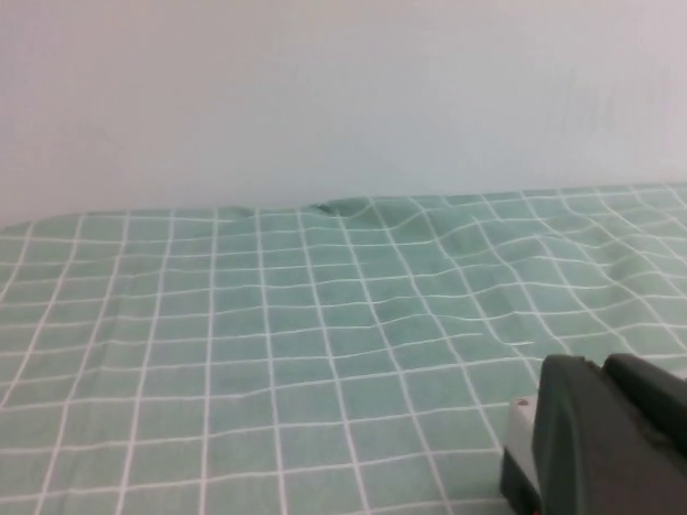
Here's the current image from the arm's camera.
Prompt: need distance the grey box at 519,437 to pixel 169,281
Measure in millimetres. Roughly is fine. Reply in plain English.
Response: It's about 390 mm.

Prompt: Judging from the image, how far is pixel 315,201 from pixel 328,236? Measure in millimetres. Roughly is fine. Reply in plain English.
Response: I'd say 87 mm.

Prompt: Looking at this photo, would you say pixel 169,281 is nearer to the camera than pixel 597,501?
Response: nope

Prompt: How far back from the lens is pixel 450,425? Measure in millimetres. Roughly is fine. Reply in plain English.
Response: Roughly 458 mm.

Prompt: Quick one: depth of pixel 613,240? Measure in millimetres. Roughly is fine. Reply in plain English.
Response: It's 715 mm away.

